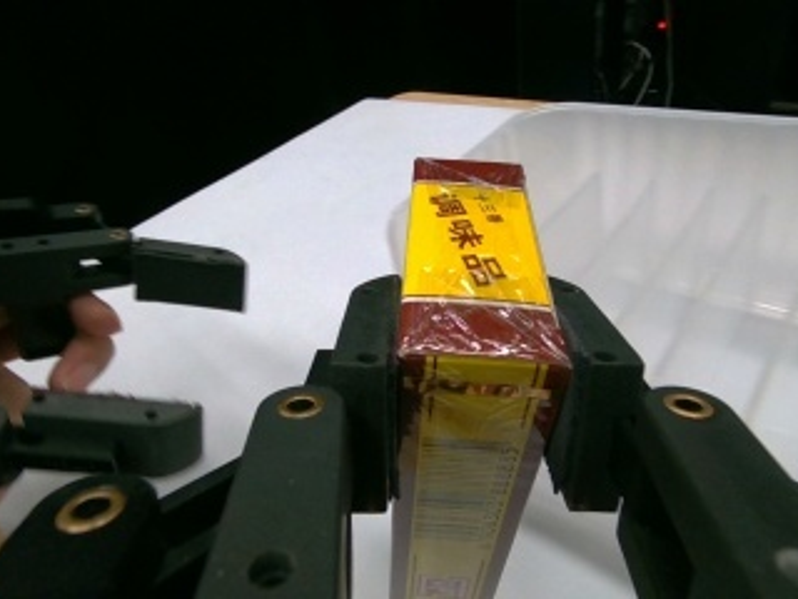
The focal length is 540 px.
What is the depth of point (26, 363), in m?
0.341
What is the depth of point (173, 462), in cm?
13.7
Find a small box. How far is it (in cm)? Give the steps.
Location: (480, 338)
Edges: (401, 377), (566, 381)
Span in pixels = √((566 - 401)² + (381 - 377)²) = 165 px
True span ≈ 2.4 cm
Distance = focal length · true span / span in pixels = 540 · 2.4 / 165 = 7.9 cm
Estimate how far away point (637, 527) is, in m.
0.071
